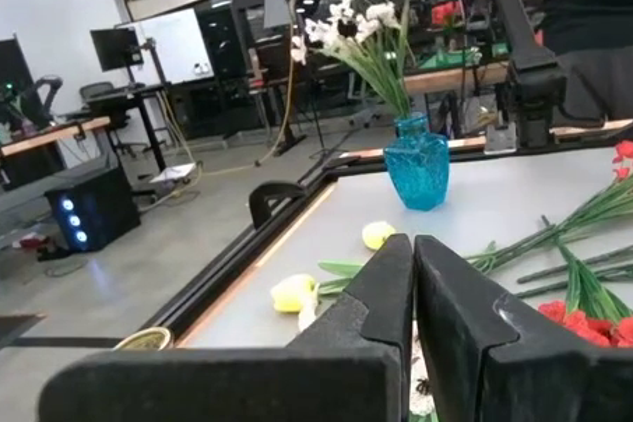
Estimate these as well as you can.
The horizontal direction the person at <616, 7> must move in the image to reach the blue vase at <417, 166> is left.
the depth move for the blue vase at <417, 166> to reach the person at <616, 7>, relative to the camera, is farther
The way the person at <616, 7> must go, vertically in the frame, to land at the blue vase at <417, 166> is down.
